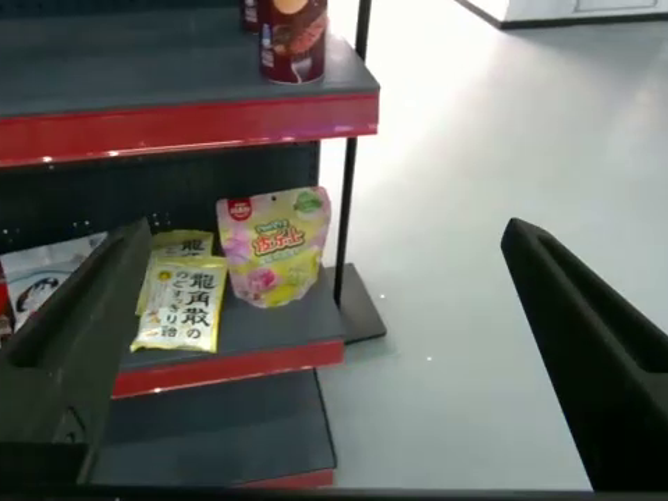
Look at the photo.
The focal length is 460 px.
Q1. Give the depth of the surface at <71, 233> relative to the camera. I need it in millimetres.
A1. Approx. 820mm.

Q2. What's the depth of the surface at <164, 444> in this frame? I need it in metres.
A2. Approx. 0.980m.

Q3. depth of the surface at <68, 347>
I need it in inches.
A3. Approx. 3.1in.

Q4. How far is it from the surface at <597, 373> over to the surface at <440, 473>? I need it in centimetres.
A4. Approx. 122.0cm.

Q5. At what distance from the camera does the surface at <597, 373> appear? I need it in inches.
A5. Approx. 3.6in.

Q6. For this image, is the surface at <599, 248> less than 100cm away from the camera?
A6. No.

